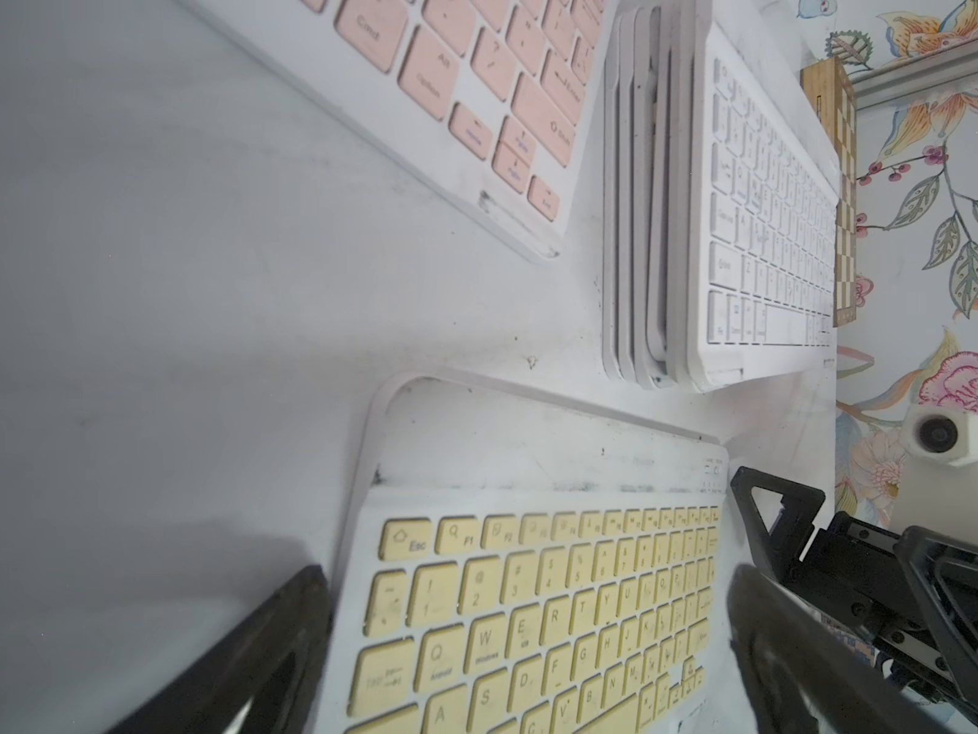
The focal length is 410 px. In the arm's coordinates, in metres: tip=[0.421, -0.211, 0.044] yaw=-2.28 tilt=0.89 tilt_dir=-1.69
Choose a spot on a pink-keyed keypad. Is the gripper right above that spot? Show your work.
Pink-keyed keypad: at (492, 78)
Spot straight below the gripper: (452, 546)
Error right in the picture ≈ 0.016 m
Error up in the picture ≈ 0.129 m
Picture right, in the arm's axes = (cos(yaw), sin(yaw)) = (cos(-2.28), sin(-2.28)) = (-0.651, -0.759)
Picture up, in the arm's axes = (-sin(yaw), cos(yaw)) = (0.759, -0.651)
Move = error right · picture right + error up · picture up = 0.016 · (-0.651, -0.759) + 0.129 · (0.759, -0.651) = (0.087, -0.096) m
New position = tip + move = (0.421, -0.211) + (0.087, -0.096) = (0.508, -0.307) m
Length of the move = √(0.087² + (-0.096)²) = 0.130 m
Lined up (within 0.02 m)? 0.130 ≥ 0.02, so no
